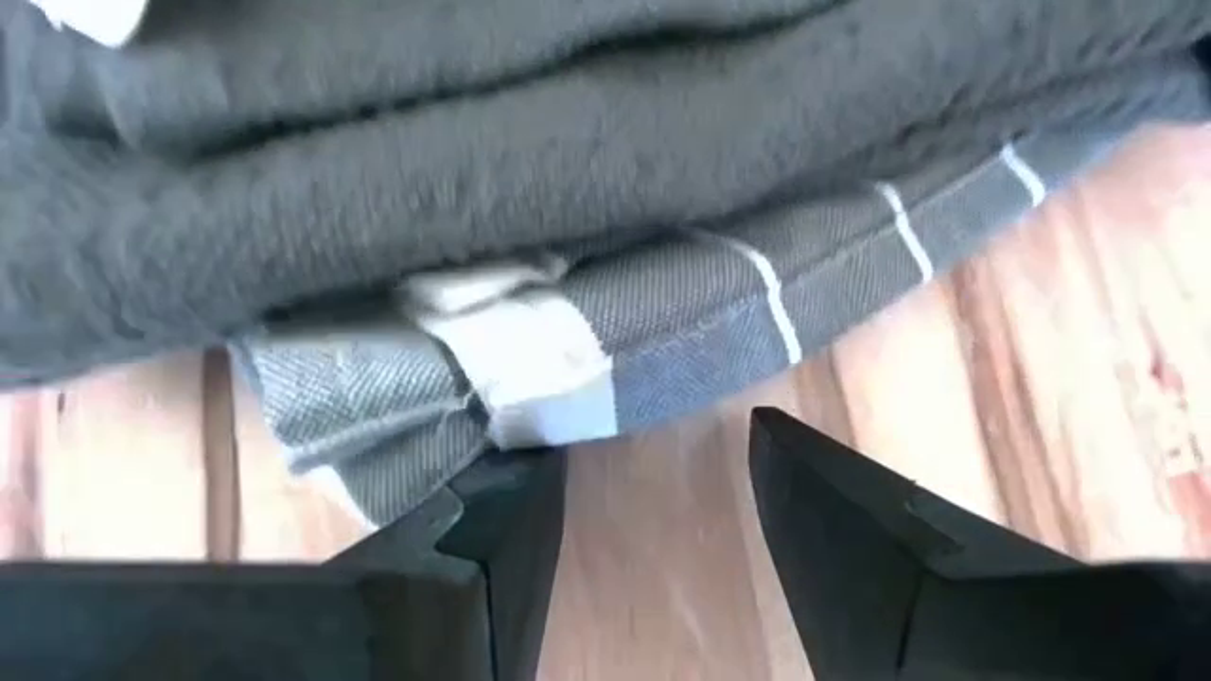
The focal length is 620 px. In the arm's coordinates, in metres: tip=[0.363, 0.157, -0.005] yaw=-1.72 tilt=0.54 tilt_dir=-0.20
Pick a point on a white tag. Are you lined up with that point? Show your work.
White tag: at (540, 379)
Spot straight below the gripper: (664, 447)
Error right in the picture ≈ -0.021 m
Error up in the picture ≈ 0.009 m
Picture right, in the arm's axes = (cos(yaw), sin(yaw)) = (cos(-1.72), sin(-1.72)) = (-0.149, -0.989)
Picture up, in the arm's axes = (-sin(yaw), cos(yaw)) = (0.989, -0.149)
Move = error right × picture right + error up × picture up = -0.021 × (-0.149, -0.989) + 0.009 × (0.989, -0.149) = (0.012, 0.019) m
Target = tip + move = (0.363, 0.157) + (0.012, 0.019) = (0.375, 0.176) m
Distance to move = √(0.012² + 0.019²) = 0.022 m
Lined up (within 0.02 m)? 0.022 ≥ 0.02, so no
